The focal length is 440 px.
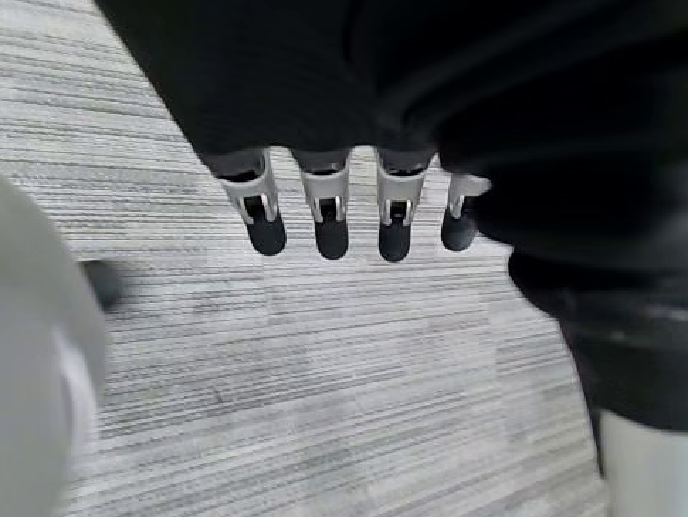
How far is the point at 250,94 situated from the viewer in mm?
83

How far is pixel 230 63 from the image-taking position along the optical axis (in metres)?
0.076

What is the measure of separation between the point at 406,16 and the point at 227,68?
1.34 inches

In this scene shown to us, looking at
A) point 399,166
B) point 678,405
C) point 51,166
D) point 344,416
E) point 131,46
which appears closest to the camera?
point 678,405

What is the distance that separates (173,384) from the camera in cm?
57.4

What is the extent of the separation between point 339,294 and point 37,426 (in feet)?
1.785

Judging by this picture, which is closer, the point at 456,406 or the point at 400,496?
the point at 400,496

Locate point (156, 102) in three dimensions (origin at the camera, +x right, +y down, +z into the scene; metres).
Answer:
(-0.239, -0.198, 0.615)

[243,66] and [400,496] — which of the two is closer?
[243,66]

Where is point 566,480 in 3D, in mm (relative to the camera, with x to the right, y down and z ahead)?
(489, 489, 901)

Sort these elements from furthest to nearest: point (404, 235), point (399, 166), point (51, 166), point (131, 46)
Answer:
point (51, 166)
point (404, 235)
point (399, 166)
point (131, 46)

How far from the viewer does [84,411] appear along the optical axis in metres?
0.179

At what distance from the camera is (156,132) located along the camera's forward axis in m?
0.609

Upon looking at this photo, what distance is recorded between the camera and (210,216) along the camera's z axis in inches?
24.53

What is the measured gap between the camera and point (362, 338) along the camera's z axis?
70.5 cm

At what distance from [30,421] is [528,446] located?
2.996 ft

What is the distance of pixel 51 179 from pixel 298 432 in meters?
0.442

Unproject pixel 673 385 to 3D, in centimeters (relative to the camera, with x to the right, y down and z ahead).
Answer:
(4.4, 1.7, 5.5)

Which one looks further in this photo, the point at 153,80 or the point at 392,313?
the point at 392,313

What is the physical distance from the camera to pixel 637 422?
0.058m

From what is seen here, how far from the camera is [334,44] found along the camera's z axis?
0.219 feet

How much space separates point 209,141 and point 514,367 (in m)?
0.883

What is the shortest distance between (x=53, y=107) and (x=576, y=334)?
0.649 metres
